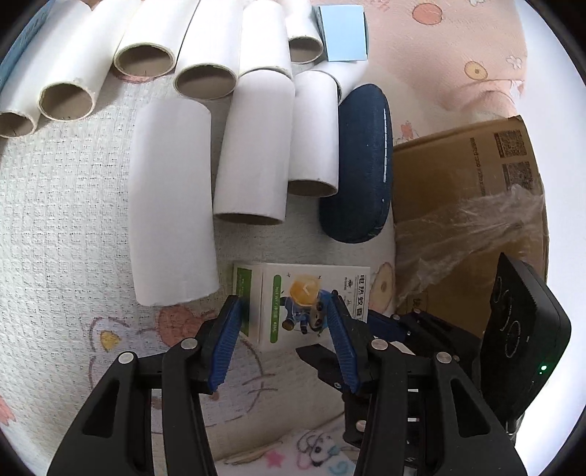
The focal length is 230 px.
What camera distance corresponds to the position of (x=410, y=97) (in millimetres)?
332

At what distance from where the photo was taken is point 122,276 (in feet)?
0.323

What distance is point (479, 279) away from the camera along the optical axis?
0.168 m

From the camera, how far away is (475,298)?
0.561 ft

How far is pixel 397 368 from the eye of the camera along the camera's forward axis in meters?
0.062

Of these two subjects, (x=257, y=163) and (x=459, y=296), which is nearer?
(x=257, y=163)

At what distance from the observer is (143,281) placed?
8.3 cm

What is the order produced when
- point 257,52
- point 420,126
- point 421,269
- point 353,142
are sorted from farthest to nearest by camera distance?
point 420,126
point 421,269
point 353,142
point 257,52

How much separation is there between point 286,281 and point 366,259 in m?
0.135

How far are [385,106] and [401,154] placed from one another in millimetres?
97

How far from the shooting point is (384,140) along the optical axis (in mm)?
149

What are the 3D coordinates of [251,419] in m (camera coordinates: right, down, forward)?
(-0.031, 0.142, 0.141)

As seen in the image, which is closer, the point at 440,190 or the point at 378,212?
the point at 378,212

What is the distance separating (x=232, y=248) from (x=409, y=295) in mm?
218

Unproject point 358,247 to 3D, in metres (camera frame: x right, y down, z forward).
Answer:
(0.067, 0.002, 0.214)

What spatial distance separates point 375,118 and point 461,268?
6.76 inches

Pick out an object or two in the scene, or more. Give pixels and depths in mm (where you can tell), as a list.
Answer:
- cardboard box (472, 204): 169 mm
- light blue box (342, 31)
- dark blue denim case (359, 164): 150 mm
- white mosquito-repellent box (293, 304): 117 mm

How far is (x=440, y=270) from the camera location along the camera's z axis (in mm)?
208
